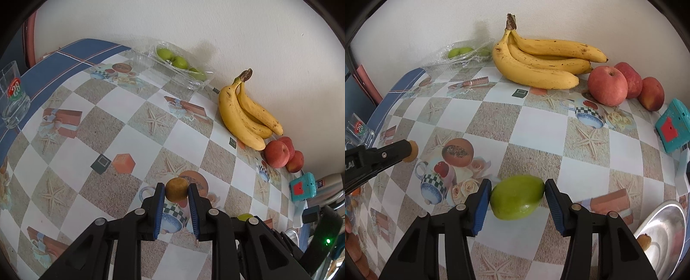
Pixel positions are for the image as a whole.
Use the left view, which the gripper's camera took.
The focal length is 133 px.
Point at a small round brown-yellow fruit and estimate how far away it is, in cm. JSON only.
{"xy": [177, 190], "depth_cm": 12.1}
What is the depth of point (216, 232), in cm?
5.9
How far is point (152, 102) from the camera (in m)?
0.227
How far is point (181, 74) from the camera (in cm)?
22.1
